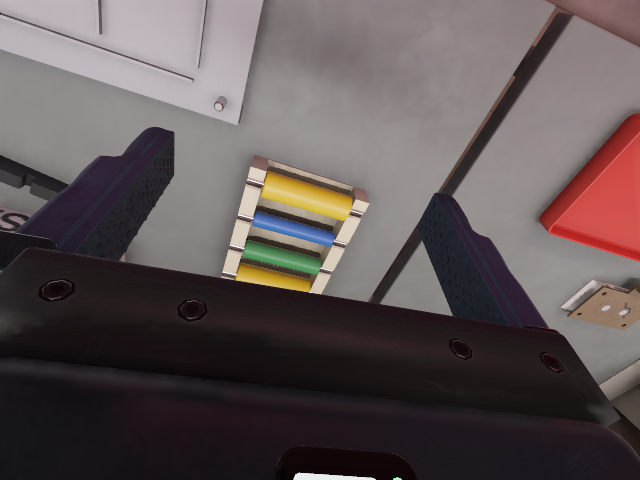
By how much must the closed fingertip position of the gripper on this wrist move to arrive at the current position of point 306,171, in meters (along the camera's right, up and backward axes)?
(-0.011, 0.059, -0.274)

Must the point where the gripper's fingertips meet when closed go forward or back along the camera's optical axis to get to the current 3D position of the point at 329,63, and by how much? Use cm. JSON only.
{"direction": "forward", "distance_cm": 20.1}

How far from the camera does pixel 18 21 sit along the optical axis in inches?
12.14

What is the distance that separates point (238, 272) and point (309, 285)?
104 millimetres

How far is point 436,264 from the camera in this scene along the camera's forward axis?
0.14 m

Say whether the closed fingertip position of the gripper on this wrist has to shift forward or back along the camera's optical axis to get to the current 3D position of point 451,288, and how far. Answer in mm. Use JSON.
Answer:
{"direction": "back", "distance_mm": 24}

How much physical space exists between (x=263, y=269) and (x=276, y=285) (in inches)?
1.19

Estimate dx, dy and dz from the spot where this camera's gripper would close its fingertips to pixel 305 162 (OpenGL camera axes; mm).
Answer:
(-12, 69, -269)

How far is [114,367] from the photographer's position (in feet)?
0.16

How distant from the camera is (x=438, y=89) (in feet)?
1.22

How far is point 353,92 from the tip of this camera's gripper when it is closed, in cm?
26.0

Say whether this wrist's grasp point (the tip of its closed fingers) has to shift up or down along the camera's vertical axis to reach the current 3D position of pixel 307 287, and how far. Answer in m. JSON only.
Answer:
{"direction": "down", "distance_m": 0.094}

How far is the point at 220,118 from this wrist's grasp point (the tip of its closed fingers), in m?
0.27

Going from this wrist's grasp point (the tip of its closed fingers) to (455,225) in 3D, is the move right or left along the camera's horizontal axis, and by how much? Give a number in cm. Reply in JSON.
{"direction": "right", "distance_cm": 5.8}

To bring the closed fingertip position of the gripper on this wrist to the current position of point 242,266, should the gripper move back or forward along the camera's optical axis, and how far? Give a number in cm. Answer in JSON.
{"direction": "forward", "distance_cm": 33.7}

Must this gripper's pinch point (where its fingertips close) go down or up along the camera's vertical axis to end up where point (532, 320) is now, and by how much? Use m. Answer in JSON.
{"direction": "down", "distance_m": 0.048}

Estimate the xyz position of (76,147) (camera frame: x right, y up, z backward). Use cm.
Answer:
(-28.2, 10.7, -40.1)

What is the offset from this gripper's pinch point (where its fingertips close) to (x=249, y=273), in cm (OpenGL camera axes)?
(-9.4, -7.1, -33.4)

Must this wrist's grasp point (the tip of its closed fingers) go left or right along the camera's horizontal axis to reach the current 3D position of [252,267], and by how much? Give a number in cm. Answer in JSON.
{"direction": "left", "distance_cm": 9.1}

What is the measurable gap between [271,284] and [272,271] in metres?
0.02
